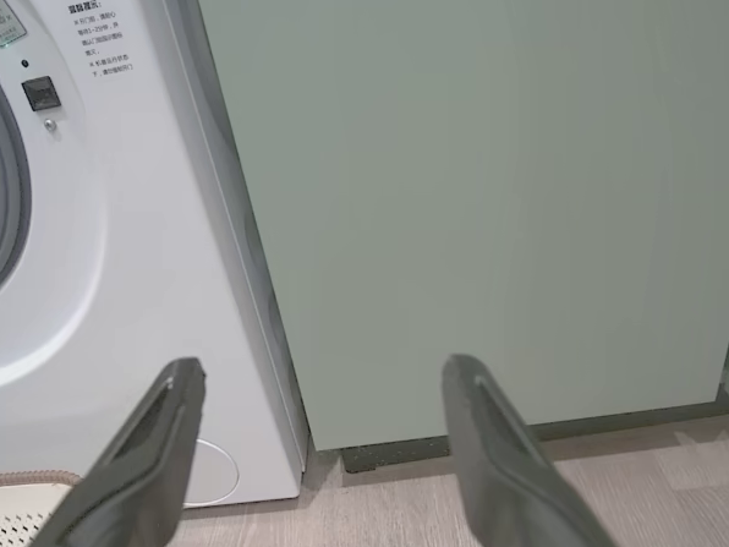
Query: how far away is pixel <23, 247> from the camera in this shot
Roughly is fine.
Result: Estimated at 52 centimeters.
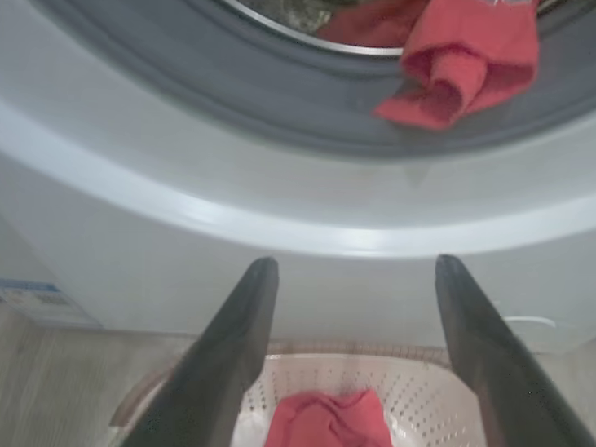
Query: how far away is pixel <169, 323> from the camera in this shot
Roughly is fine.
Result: Estimated at 45 centimeters.
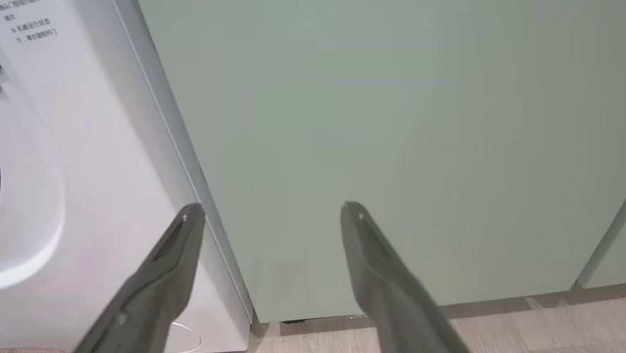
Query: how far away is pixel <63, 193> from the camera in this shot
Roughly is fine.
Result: Estimated at 29 centimeters.
